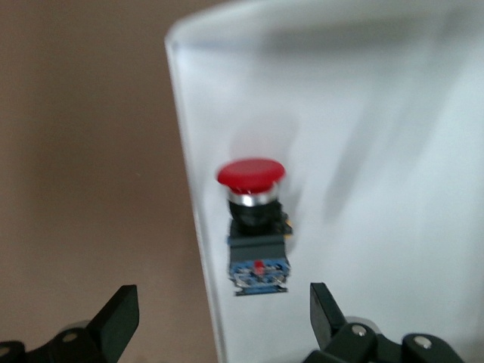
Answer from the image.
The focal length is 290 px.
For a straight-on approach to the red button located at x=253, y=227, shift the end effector 2cm to the right and 1cm up.
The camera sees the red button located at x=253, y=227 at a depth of 25cm.
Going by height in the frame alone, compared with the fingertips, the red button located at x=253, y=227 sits higher.
